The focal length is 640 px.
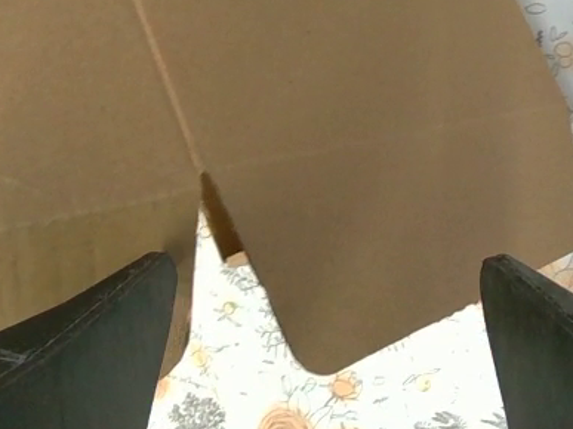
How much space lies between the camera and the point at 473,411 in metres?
0.346

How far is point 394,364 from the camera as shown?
0.367 m

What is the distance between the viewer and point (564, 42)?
318 mm

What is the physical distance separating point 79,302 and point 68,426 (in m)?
0.024

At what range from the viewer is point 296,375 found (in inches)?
15.61

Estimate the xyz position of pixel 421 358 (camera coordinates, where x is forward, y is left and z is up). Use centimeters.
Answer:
(36.0, -7.6, -8.1)

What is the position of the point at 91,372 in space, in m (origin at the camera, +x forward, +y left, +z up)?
(0.103, 0.030, -0.024)

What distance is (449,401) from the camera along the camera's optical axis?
35.2 centimetres

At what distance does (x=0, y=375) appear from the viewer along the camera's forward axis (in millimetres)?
81

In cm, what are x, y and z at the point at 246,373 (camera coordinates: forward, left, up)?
(41.4, 2.5, -10.1)

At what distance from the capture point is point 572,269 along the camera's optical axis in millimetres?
320

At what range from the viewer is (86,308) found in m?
0.109

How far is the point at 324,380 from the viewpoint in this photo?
15.27 inches
